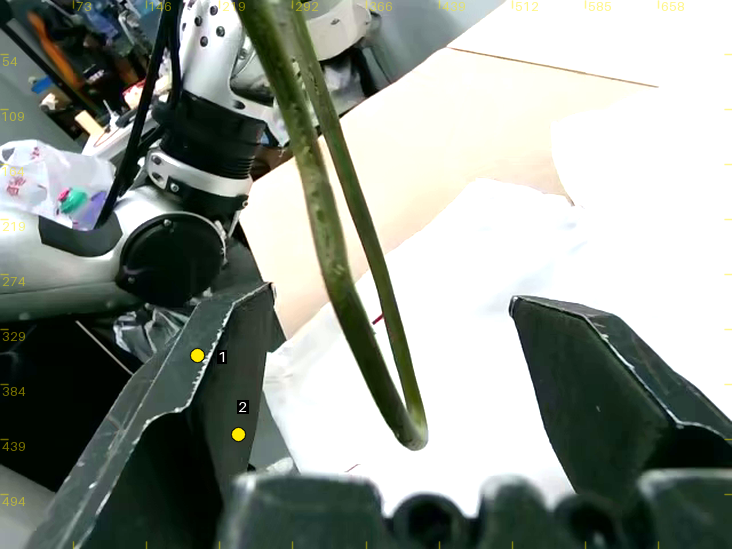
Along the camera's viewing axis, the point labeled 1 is six centimetres out.
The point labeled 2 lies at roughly seven centimetres from the camera.
